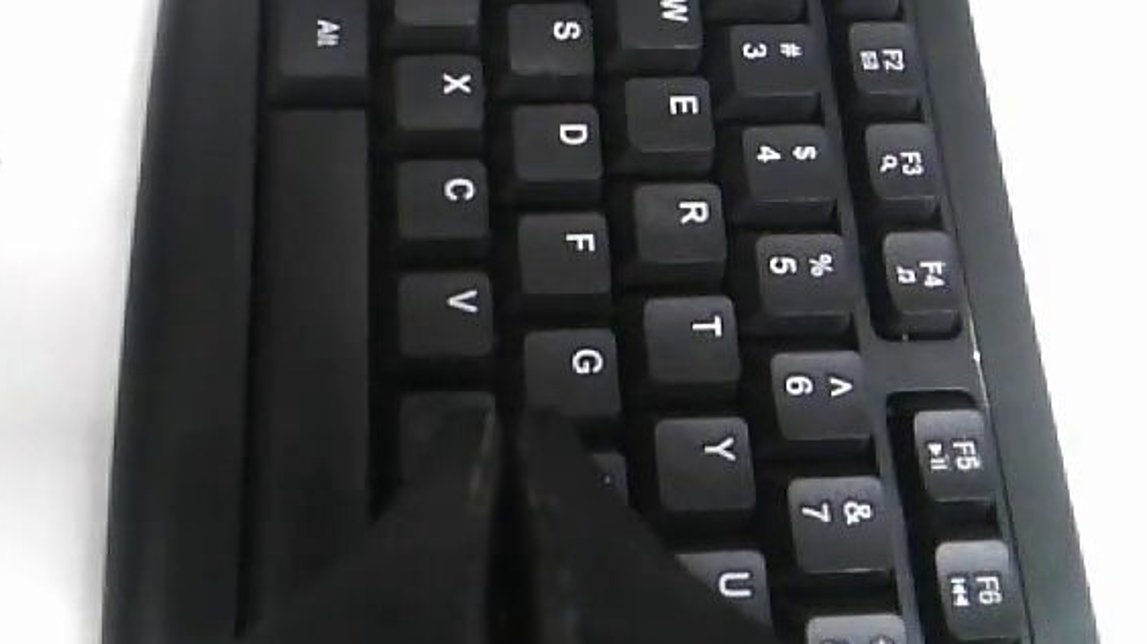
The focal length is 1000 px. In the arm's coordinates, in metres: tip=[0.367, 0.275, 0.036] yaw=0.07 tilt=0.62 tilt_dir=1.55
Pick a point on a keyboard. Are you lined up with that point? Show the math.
Keyboard: at (579, 111)
Where the gripper would land, going straight down: (488, 531)
Error right in the picture: about 0.015 m
Error up in the picture: about 0.067 m
Picture right, in the arm's axes = (cos(yaw), sin(yaw)) = (cos(0.07), sin(0.07)) = (0.998, 0.070)
Picture up, in the arm's axes = (-sin(yaw), cos(yaw)) = (-0.070, 0.998)
Move = error right * picture right + error up * picture up = 0.015 * (0.998, 0.070) + 0.067 * (-0.070, 0.998) = (0.010, 0.068) m
Goal = tip + move = (0.367, 0.275) + (0.010, 0.068) = (0.377, 0.343) m
Distance to move = sqrt(0.010^2 + 0.068^2) = 0.069 m
Lined up (within 0.02 m)? 0.069 >= 0.02, so no
